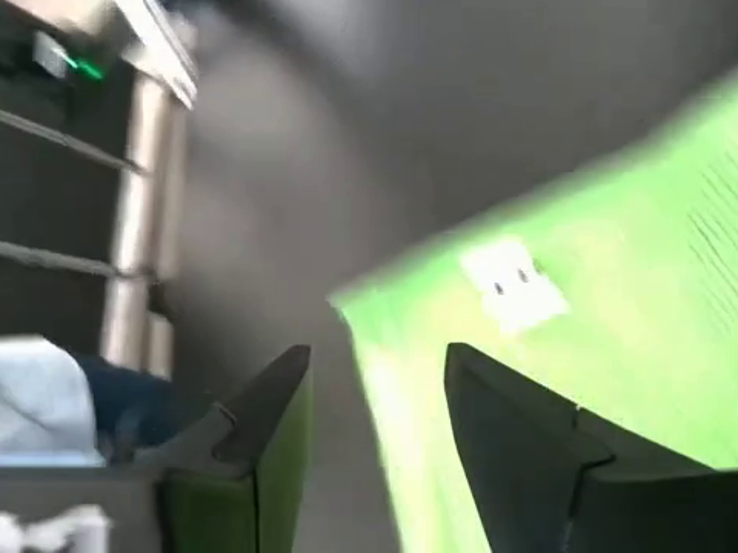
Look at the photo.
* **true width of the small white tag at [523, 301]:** 22 mm
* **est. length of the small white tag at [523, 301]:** 34 mm
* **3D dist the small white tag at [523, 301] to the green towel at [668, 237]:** 47 mm
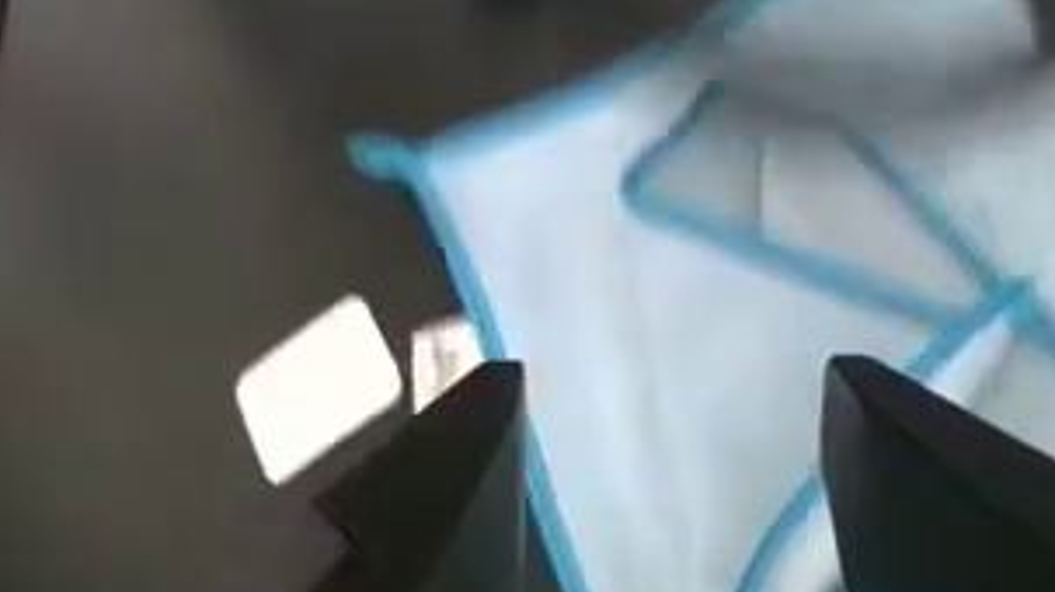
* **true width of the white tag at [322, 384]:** 49 mm
